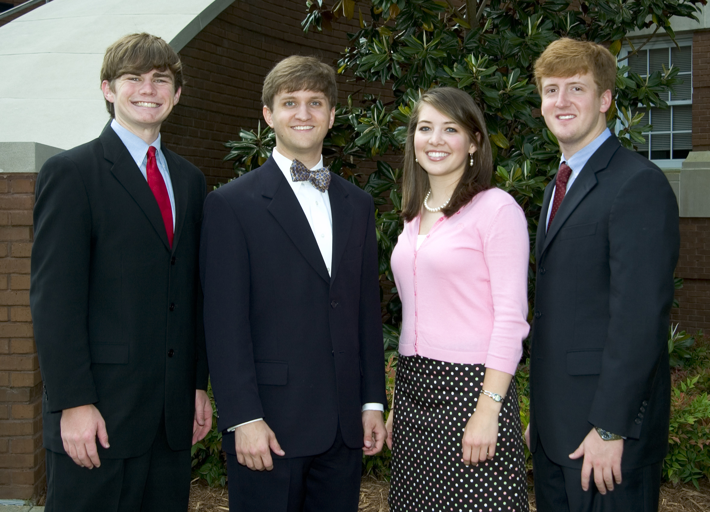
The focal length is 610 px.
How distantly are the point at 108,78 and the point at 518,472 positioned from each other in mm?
2294

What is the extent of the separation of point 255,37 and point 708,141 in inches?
307

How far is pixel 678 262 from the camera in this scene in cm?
1097

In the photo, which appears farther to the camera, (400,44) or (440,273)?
(400,44)

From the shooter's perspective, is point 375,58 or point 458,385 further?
point 375,58

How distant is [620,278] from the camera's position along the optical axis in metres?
2.09

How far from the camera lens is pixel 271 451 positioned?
2348mm

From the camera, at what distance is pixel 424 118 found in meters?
2.60

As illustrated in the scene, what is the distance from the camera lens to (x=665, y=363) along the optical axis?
2322 millimetres

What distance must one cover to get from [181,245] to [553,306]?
4.92ft

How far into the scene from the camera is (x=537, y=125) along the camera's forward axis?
4984 millimetres

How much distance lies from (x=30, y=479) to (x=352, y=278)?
2731 millimetres

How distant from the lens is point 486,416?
2248 millimetres

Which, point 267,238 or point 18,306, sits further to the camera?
point 18,306

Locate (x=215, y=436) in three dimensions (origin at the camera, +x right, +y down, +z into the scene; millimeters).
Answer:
(-953, 1232, 4148)

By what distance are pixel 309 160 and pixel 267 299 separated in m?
0.65

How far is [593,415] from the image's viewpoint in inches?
83.4

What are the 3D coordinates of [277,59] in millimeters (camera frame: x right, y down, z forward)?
(-1024, -2590, 8023)

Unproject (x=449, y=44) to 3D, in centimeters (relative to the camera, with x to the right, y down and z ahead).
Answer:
(78, -174, 500)

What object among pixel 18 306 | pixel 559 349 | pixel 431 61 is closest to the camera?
pixel 559 349

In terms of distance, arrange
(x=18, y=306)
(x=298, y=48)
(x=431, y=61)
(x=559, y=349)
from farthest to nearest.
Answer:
(x=298, y=48) → (x=431, y=61) → (x=18, y=306) → (x=559, y=349)

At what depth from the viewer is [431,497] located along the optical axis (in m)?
2.42

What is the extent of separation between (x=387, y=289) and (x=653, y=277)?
5.12 meters
